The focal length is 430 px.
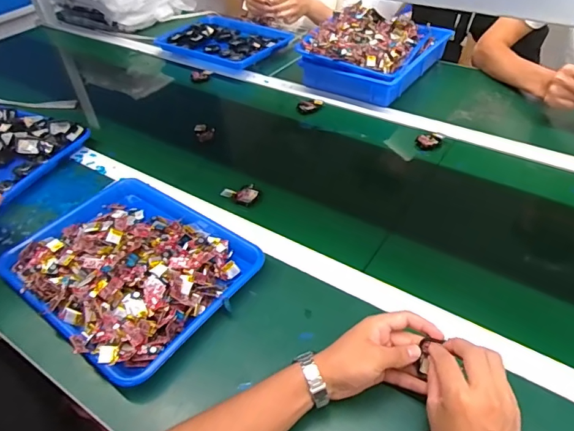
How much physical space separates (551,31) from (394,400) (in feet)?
4.416

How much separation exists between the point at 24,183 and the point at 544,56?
1.501 meters

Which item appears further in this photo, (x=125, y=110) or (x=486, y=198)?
(x=125, y=110)

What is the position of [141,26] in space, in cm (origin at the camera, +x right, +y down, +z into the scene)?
(-43.5, -56.6, 130.9)

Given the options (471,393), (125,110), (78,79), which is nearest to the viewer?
(471,393)

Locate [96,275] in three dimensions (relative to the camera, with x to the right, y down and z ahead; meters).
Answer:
(-0.246, 0.078, 0.559)

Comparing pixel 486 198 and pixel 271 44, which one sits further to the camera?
pixel 486 198

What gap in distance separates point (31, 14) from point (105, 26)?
73.6 centimetres

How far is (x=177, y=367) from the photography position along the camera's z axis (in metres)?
0.515

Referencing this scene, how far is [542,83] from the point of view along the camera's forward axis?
84.6cm

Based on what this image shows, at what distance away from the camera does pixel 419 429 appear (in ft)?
1.478

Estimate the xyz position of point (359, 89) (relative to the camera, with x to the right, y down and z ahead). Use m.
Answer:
(0.157, -0.272, 0.928)

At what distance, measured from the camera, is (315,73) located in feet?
3.156

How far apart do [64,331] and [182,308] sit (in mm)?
150

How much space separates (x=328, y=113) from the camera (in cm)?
98.8

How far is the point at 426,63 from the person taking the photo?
3.248ft

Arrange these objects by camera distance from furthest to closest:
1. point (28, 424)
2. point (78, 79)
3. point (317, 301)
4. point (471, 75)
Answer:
point (78, 79) → point (471, 75) → point (28, 424) → point (317, 301)

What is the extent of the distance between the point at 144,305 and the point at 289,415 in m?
0.227

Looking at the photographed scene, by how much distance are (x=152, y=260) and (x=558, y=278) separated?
0.905 m

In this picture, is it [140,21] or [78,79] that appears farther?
[78,79]

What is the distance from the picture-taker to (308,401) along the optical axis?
434 mm

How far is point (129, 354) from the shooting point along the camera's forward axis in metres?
0.519

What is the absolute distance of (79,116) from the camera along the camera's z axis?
1.547 meters
